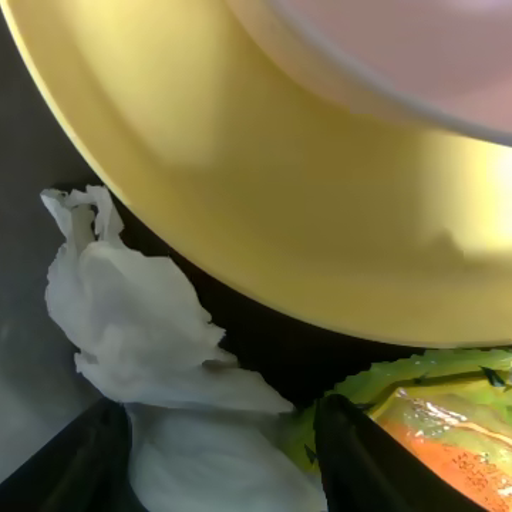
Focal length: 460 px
Suppose the image is a map with north at the bottom. Is the crumpled white tissue seen at <137, 320> north of the yellow-green snack wrapper seen at <470, 425>? no
To push the yellow-green snack wrapper seen at <470, 425> toward the gripper, which side of it should your hand go on, right or left, as seen from the camera? right
Which of the yellow-green snack wrapper seen at <470, 425> or the crumpled white tissue seen at <137, 320> would a right-to-left scan of the image pass over first? the yellow-green snack wrapper
